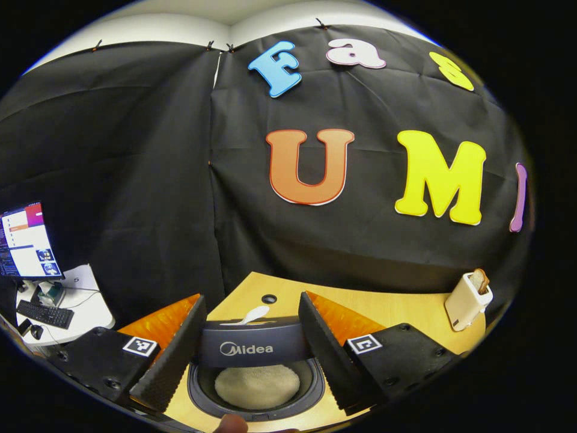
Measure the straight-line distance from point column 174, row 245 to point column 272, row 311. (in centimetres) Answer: 51.8 centimetres.
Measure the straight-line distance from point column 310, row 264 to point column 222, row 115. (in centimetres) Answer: 77.8 centimetres.
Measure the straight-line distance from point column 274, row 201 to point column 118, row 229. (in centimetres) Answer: 64.7 centimetres.
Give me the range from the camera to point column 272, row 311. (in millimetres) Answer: 530 millimetres.
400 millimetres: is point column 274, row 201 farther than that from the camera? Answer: Yes.
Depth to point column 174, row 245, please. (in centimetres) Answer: 70.7 centimetres.
